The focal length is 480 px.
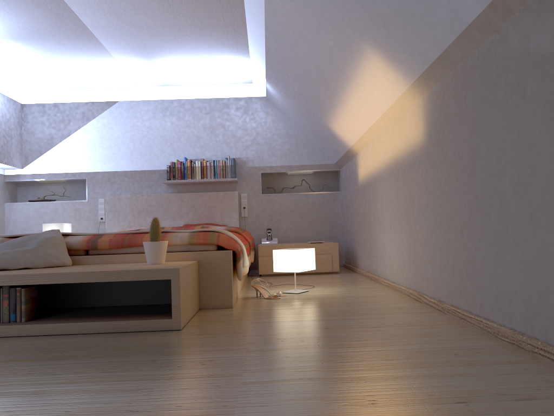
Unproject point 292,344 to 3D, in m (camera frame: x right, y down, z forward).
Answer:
(0.07, 0.56, 1.98)

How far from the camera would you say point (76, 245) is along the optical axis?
3.09 m

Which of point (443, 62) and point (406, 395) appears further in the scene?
point (443, 62)

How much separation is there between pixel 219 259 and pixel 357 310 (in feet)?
2.98

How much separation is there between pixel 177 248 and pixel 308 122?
2828 mm

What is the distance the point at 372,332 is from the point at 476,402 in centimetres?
90

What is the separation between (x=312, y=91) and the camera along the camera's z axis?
4.46 metres

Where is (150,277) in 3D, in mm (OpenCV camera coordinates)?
(-625, 342, 2375)

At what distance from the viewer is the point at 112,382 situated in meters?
1.55

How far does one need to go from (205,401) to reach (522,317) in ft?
4.02

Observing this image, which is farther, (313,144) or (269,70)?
(313,144)

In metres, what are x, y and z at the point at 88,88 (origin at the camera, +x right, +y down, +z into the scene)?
(-2.40, -1.52, 6.12)

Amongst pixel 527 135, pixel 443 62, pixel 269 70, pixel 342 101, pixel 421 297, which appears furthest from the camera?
pixel 269 70

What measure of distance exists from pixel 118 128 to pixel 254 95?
1.77 m

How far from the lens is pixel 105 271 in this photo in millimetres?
2372

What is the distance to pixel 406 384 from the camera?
1.42 meters

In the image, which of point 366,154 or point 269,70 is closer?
point 366,154

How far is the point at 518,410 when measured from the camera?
3.91 feet

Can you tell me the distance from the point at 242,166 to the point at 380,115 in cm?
278

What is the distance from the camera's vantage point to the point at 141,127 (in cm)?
611

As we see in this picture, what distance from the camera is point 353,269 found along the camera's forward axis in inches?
209

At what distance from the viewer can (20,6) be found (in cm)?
392

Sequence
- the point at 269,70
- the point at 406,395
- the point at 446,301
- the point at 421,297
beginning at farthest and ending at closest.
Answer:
the point at 269,70
the point at 421,297
the point at 446,301
the point at 406,395
